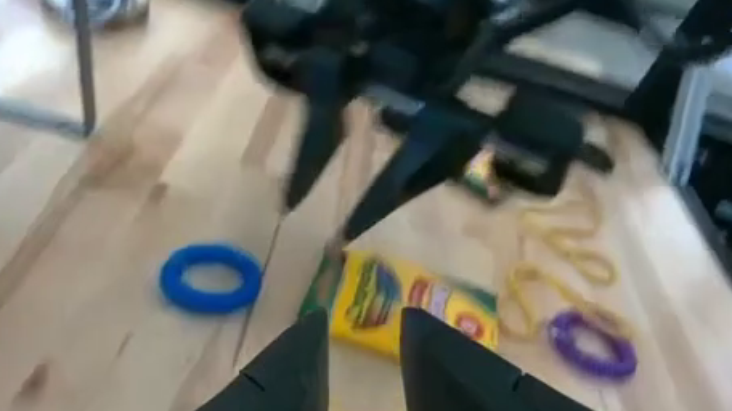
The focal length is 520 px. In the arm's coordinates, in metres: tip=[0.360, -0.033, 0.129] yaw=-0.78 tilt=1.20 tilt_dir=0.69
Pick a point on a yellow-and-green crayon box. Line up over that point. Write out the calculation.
Yellow-and-green crayon box: pixel (368, 284)
Going straight down, the gripper lands: below the picture
Error right in the picture ≈ 0.050 m
Error up in the picture ≈ 0.143 m
Picture right, in the arm's axes = (cos(yaw), sin(yaw)) = (cos(-0.78), sin(-0.78)) = (0.711, -0.703)
Picture up, in the arm's axes = (-sin(yaw), cos(yaw)) = (0.703, 0.711)
Move = error right × picture right + error up × picture up = 0.050 × (0.711, -0.703) + 0.143 × (0.703, 0.711) = (0.136, 0.067) m
Goal = tip + move = (0.360, -0.033) + (0.136, 0.067) = (0.496, 0.034) m
Length of the move = √(0.136² + 0.067²) = 0.152 m
Lined up before the move (within 0.02 m)? 0.152 ≥ 0.02, so no
